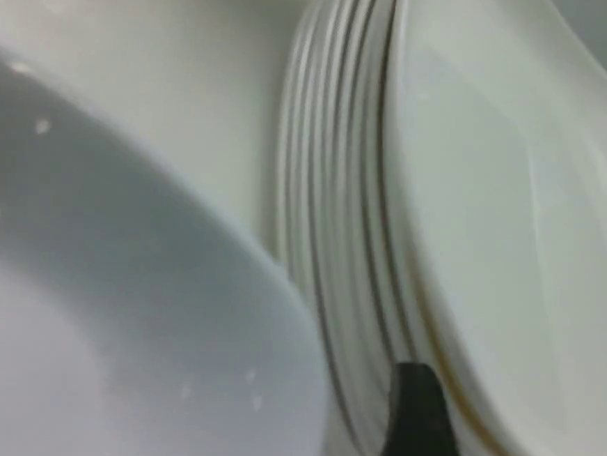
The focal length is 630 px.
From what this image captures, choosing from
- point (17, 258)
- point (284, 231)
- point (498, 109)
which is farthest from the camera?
point (498, 109)

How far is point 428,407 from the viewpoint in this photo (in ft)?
0.31

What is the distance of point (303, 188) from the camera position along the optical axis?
0.744 feet

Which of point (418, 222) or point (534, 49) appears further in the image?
point (534, 49)

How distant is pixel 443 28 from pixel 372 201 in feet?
0.36

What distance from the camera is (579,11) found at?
33.2 cm

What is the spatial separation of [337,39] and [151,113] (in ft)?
0.25

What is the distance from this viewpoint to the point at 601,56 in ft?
1.19

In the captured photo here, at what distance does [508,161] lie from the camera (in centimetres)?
28.0

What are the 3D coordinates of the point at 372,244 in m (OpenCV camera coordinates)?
(0.021, 0.005, 0.190)

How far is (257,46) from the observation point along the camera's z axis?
0.30m

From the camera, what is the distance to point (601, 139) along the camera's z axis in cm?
33.8

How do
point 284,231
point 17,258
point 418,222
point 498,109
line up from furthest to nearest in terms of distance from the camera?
point 498,109
point 284,231
point 418,222
point 17,258

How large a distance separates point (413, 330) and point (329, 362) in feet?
0.11

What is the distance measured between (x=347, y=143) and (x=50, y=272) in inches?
4.44

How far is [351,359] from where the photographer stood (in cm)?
18.8

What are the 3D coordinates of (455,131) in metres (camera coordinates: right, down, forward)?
(0.061, -0.039, 0.254)

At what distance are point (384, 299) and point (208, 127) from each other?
0.12 metres

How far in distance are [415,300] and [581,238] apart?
0.545ft

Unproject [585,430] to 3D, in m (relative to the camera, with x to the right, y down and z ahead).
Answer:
(0.112, 0.081, 0.248)

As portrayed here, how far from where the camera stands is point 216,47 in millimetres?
277

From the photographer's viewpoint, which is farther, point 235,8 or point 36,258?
point 235,8

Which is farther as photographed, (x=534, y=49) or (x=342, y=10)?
(x=534, y=49)
